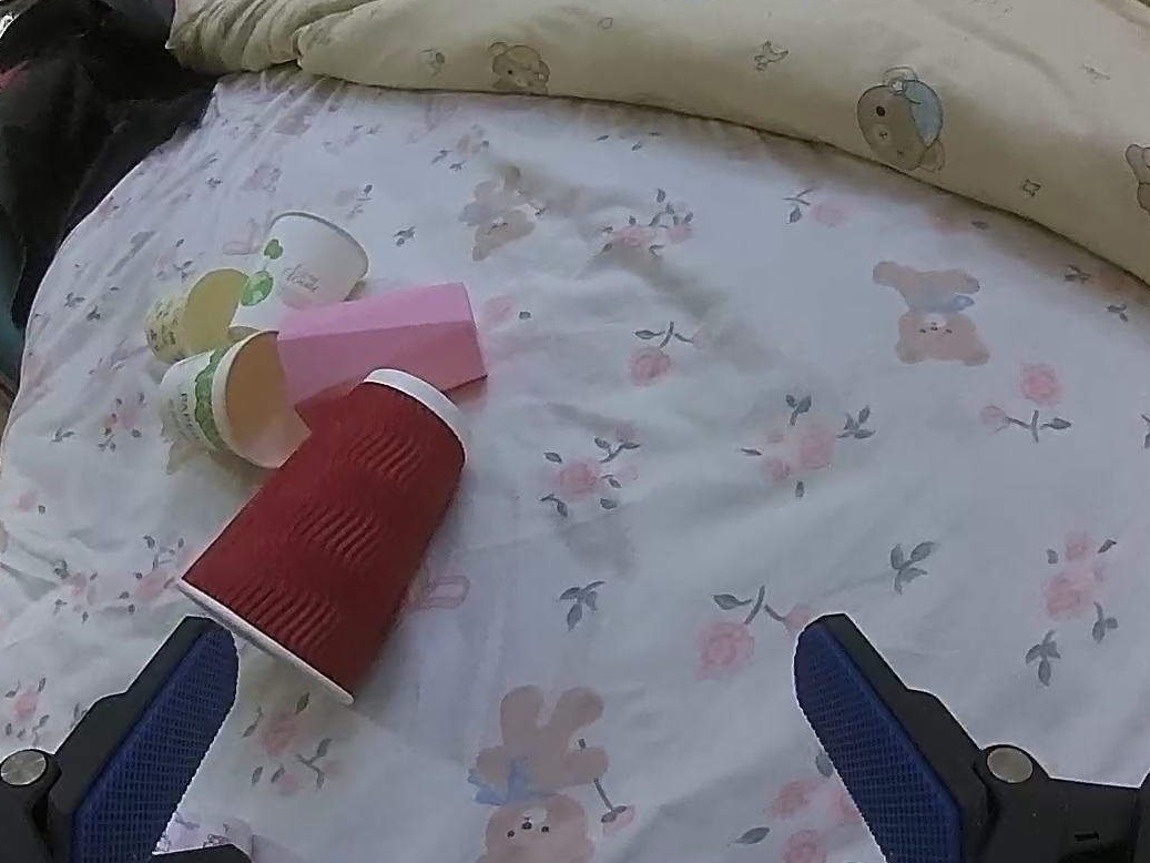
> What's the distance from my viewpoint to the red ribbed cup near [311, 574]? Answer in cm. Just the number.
23.8
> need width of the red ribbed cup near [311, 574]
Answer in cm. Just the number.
7.1
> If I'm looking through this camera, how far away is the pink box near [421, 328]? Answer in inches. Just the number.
12.6
